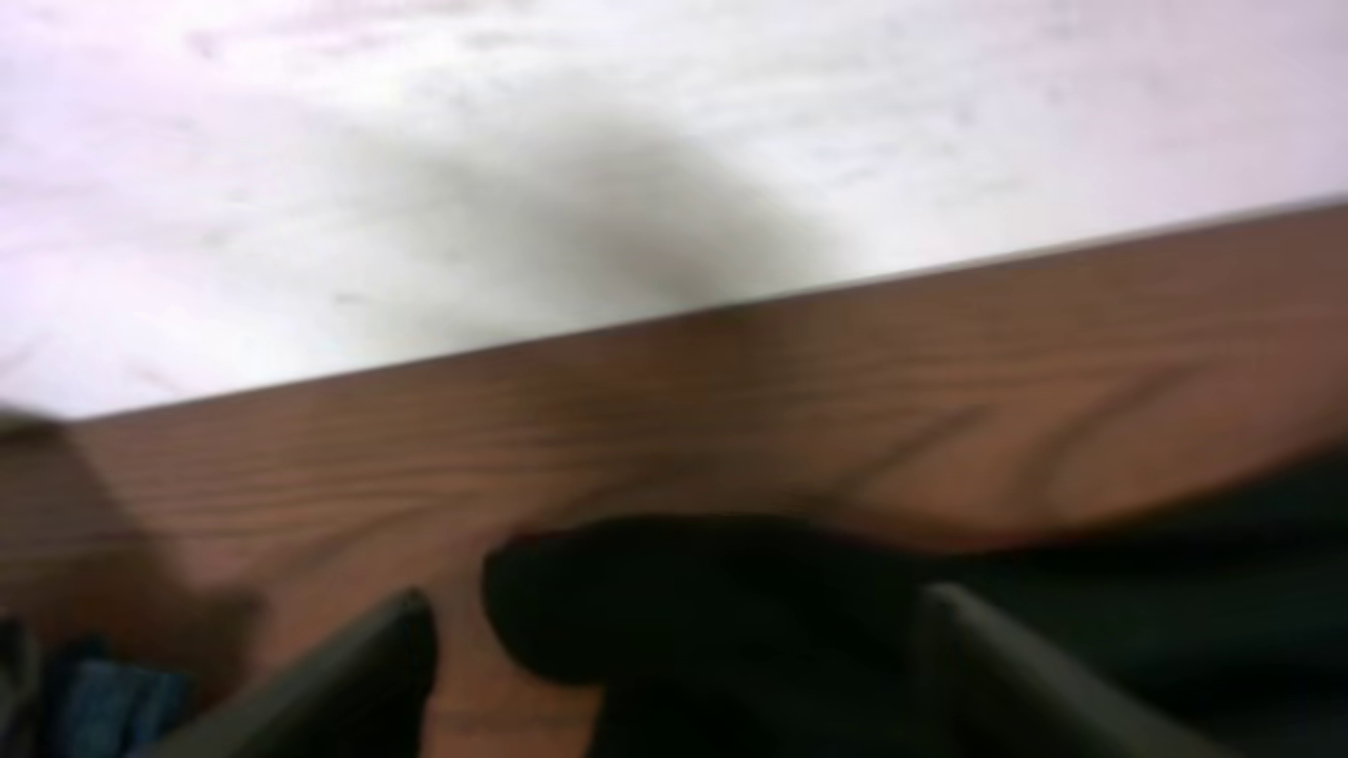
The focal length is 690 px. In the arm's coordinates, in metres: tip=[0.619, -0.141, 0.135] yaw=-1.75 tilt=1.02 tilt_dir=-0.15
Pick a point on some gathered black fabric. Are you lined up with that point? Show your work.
Gathered black fabric: at (738, 617)
Where the gripper would land if it went straight down: (694, 723)
Offset right in the image ≈ 0.015 m
Offset up in the image ≈ 0.032 m
Image right, in the arm's axes = (cos(yaw), sin(yaw)) = (cos(-1.75), sin(-1.75)) = (-0.178, -0.984)
Image up, in the arm's axes = (-sin(yaw), cos(yaw)) = (0.984, -0.178)
Move = offset right × image right + offset up × image up = 0.015 × (-0.178, -0.984) + 0.032 × (0.984, -0.178) = (0.029, -0.020) m
Goal = tip + move = (0.619, -0.141) + (0.029, -0.020) = (0.648, -0.161) m
Length of the move = √(0.029² + (-0.020)²) = 0.035 m
Lined up (within 0.02 m)? 0.035 ≥ 0.02, so no
